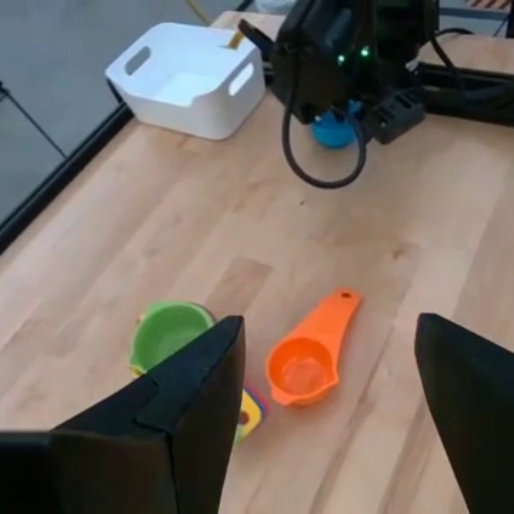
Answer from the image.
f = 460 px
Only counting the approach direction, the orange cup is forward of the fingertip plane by 0.27 metres.
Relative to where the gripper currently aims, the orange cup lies 0.00 metres left and 0.18 metres down.
